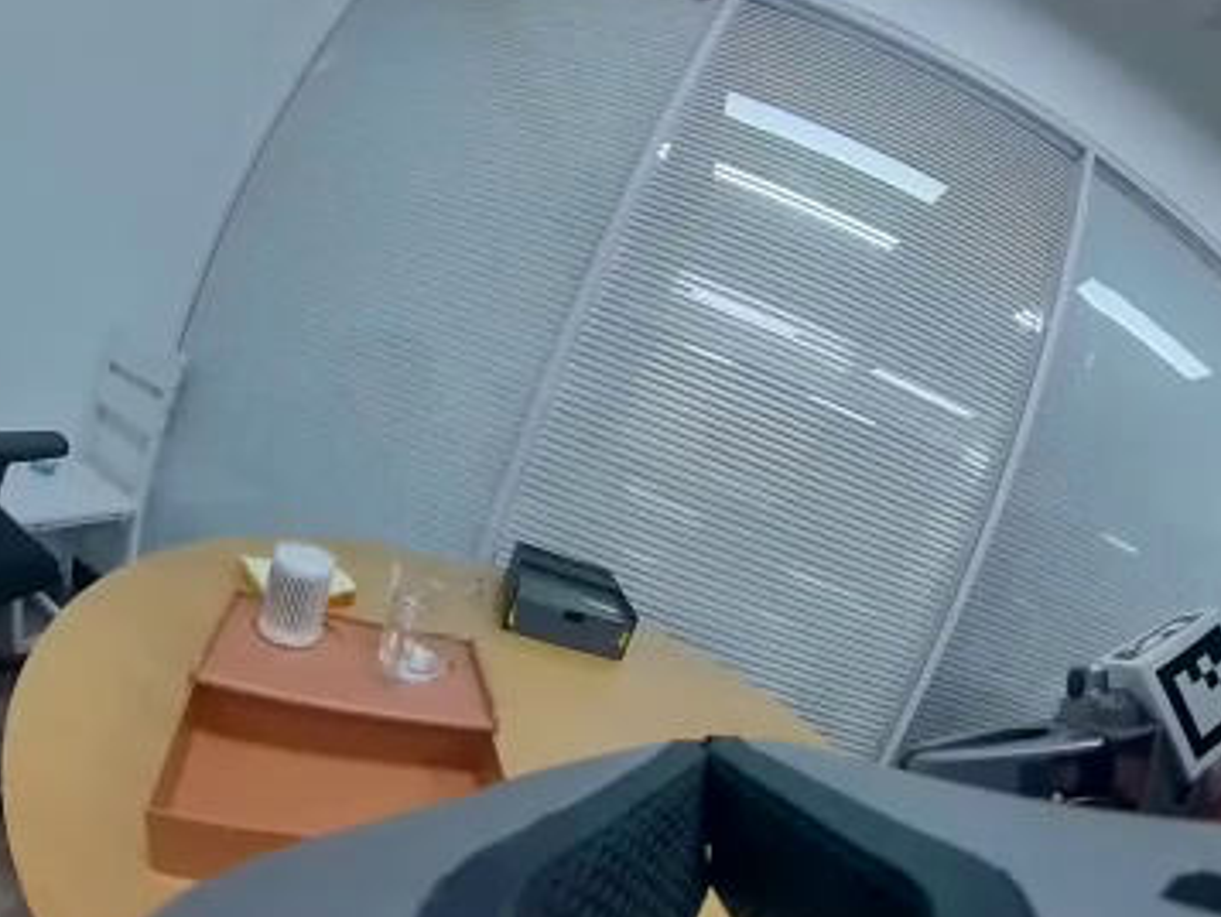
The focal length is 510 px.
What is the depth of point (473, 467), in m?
1.131
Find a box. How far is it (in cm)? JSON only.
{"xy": [559, 600], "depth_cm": 79.4}
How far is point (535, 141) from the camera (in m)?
1.121
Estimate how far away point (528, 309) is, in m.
1.129
